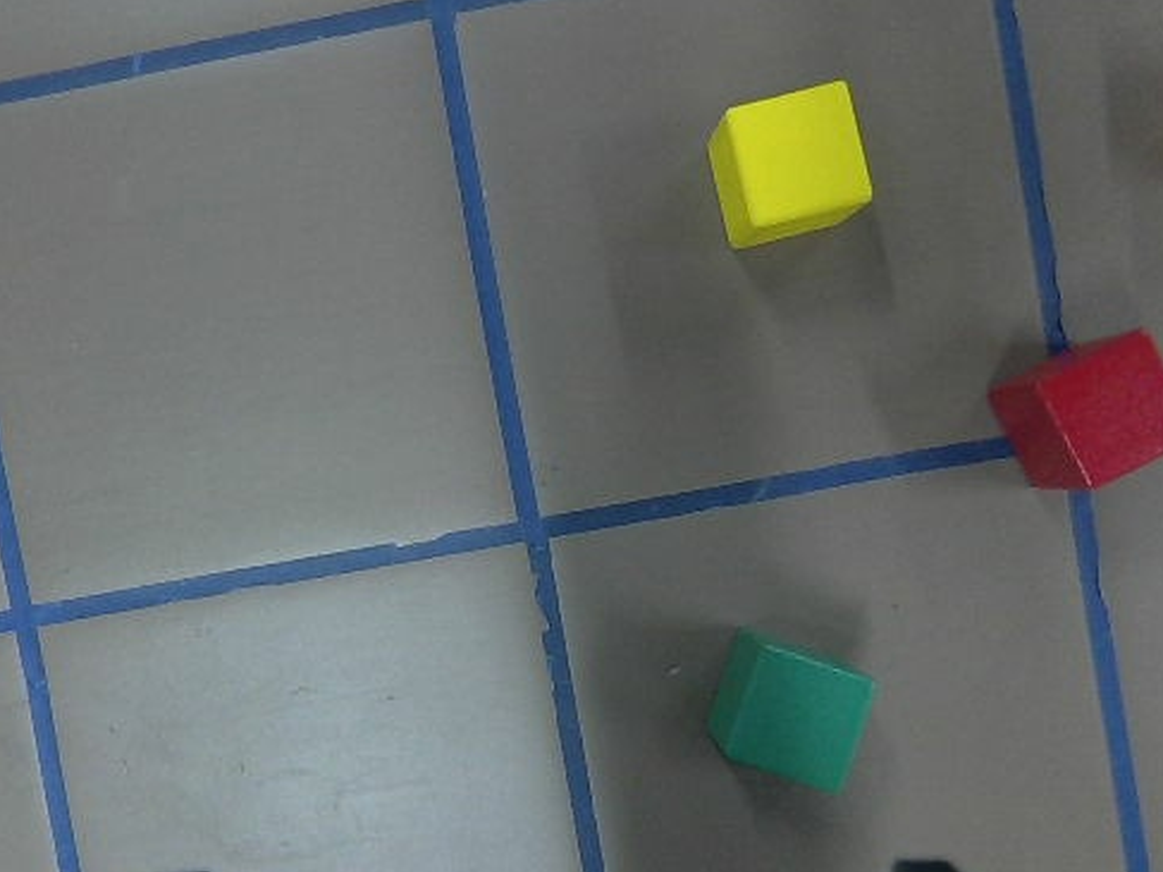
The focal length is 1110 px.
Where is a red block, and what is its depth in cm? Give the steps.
Position in the image: (1097, 412)
Endpoints: (1063, 353), (1123, 473)
Size in pixels = √((1123 - 1063)² + (473 - 353)²) = 134 px
True size ≈ 5.3 cm
Distance = focal length × true size / size in pixels = 1110 × 5.3 / 134 = 43.9 cm
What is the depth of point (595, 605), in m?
0.494
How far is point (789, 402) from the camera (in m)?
0.488
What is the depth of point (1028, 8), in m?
0.479
